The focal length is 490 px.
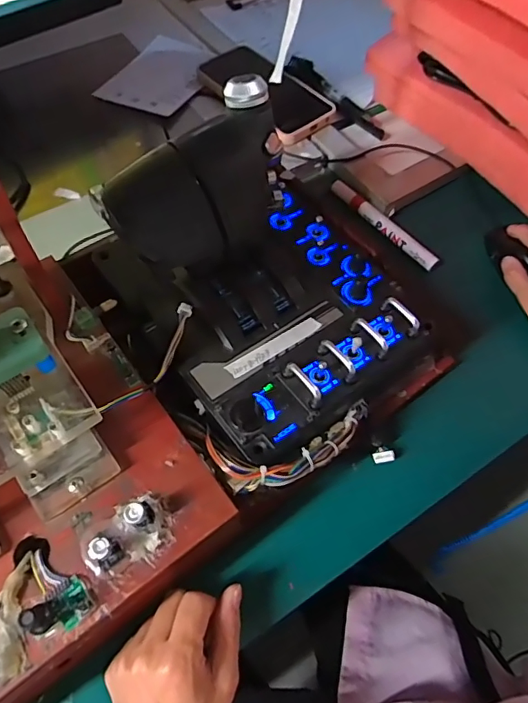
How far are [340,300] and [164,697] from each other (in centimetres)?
27.9

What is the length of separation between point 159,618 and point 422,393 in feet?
0.863

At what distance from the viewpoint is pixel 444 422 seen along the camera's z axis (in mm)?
412

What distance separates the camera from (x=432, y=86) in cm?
52.4

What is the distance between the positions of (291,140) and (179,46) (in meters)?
0.236

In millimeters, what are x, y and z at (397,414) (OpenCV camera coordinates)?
(109, 51, 400)

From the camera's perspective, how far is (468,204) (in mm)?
539

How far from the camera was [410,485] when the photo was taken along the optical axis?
14.91 inches

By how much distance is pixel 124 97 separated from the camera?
0.578m

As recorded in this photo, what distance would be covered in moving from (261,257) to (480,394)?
22.4 cm

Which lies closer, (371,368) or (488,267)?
(371,368)

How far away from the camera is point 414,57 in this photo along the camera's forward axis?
0.530 meters

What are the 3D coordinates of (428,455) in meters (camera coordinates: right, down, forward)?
(0.133, 0.083, 0.397)

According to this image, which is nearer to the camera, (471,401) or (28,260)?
(28,260)

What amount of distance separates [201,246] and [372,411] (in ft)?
0.593

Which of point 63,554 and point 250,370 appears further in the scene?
point 250,370

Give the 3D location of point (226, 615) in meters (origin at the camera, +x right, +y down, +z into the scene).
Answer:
(-0.023, 0.163, 0.304)

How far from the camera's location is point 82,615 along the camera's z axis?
0.260 m

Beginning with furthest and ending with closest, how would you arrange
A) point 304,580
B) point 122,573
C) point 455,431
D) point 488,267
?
point 488,267, point 455,431, point 304,580, point 122,573

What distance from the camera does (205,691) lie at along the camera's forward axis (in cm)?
27.9

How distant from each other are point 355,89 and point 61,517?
2.001ft

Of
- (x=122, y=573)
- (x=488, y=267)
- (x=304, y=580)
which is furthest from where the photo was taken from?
(x=488, y=267)

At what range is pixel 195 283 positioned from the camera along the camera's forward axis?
1.229ft
